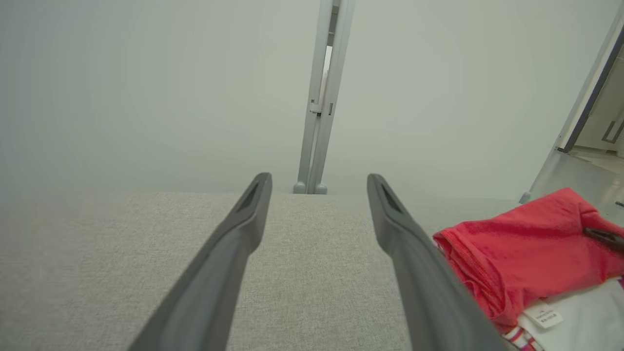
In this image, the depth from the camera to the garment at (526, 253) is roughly 11.0 inches.
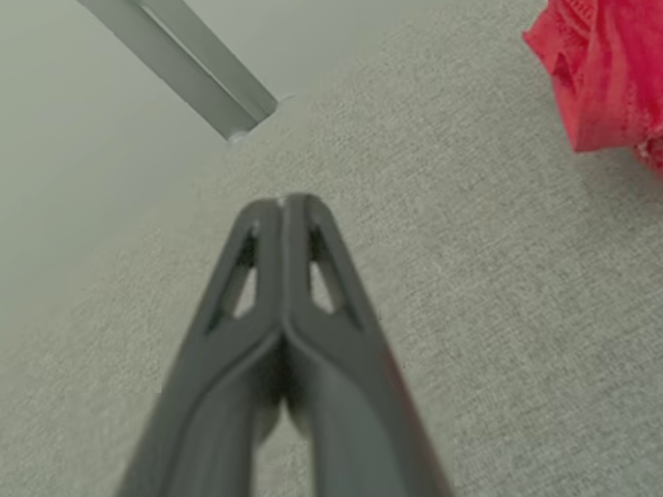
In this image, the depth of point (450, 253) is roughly 10.7 inches.
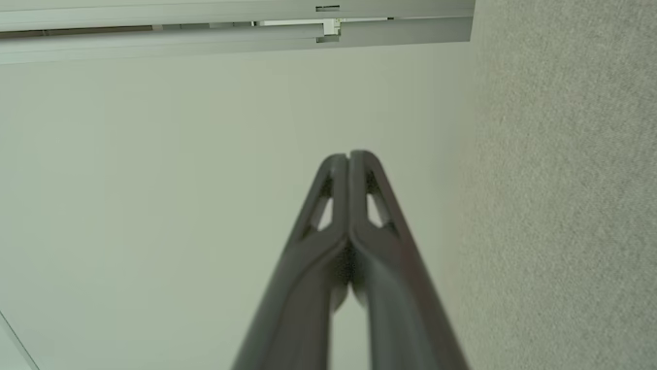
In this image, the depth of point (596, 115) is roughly 8.4 inches.
